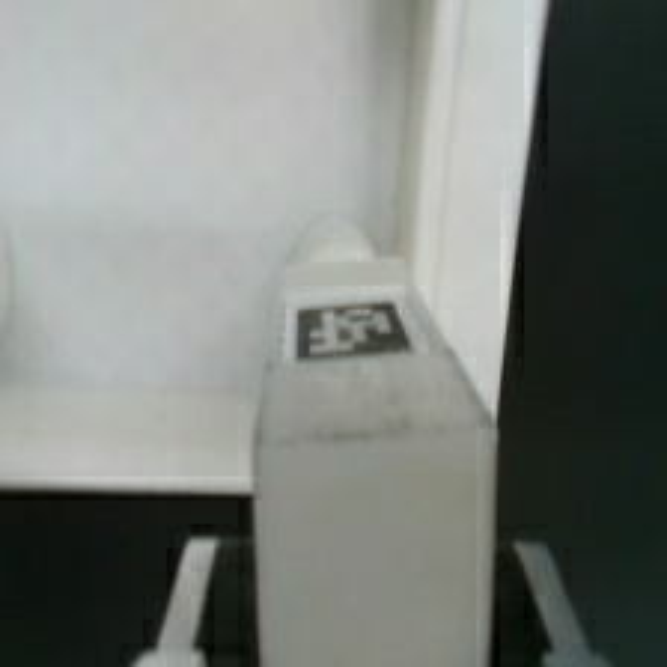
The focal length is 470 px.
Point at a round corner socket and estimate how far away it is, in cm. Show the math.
Position in the image: (329, 236)
Opposite edges: (298, 241), (363, 237)
Size in pixels = √((363 − 298)² + (241 − 237)²) = 65 px
Actual size ≈ 2.0 cm
Distance = focal length × actual size / size in pixels = 470 × 2.0 / 65 = 14.5 cm
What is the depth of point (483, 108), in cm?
12.2
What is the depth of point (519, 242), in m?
0.157
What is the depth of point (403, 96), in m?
0.142
